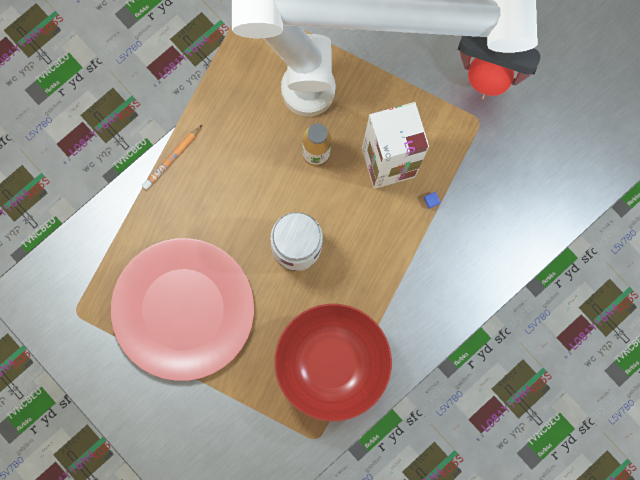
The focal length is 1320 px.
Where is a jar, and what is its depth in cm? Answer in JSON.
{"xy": [296, 241], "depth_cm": 202.1}
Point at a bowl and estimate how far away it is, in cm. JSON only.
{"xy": [333, 362], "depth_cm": 209.9}
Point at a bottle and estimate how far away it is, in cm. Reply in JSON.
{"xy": [316, 145], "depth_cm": 203.8}
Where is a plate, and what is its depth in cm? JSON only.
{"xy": [182, 309], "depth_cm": 210.8}
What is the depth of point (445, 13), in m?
1.75
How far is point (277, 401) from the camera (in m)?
2.09
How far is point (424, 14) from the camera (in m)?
1.75
